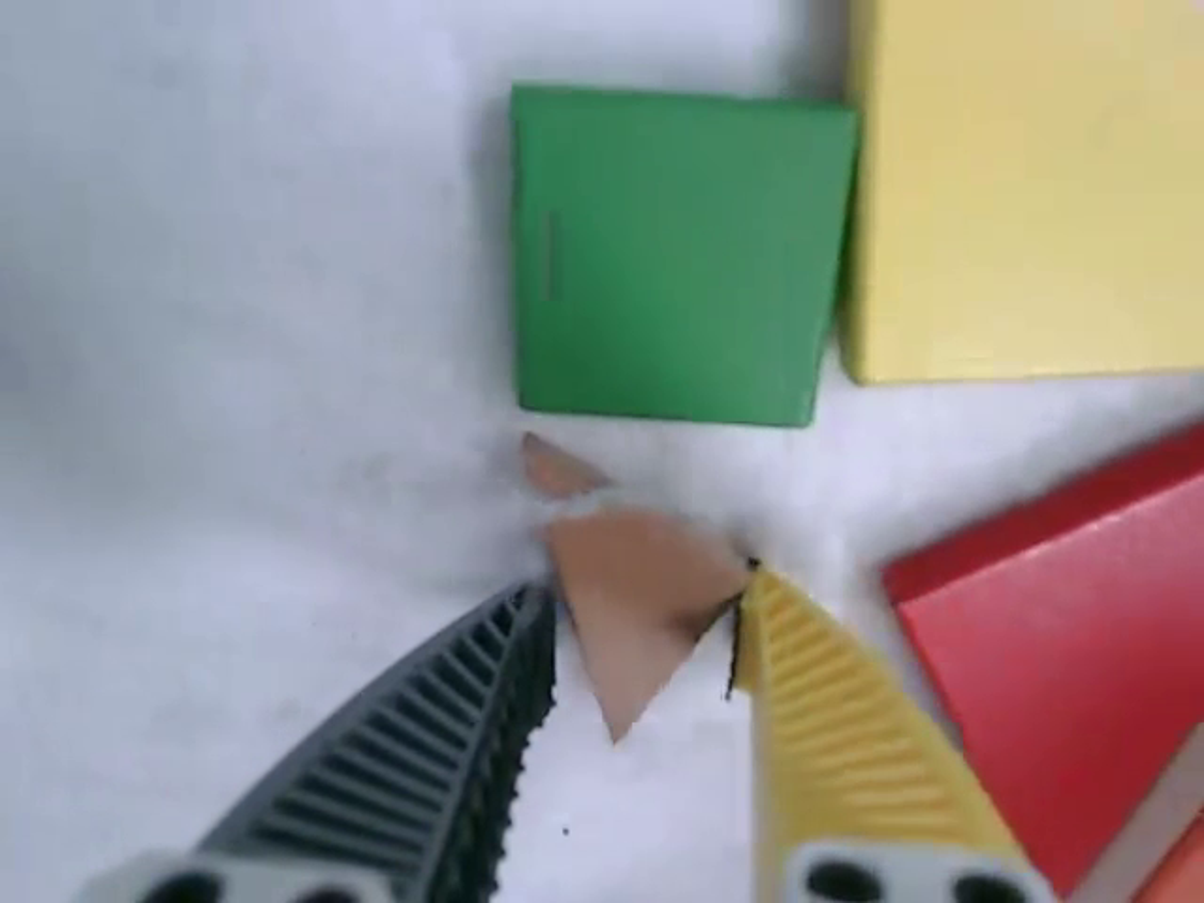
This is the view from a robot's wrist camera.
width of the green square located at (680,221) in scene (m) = 0.037
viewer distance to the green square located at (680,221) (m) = 0.095
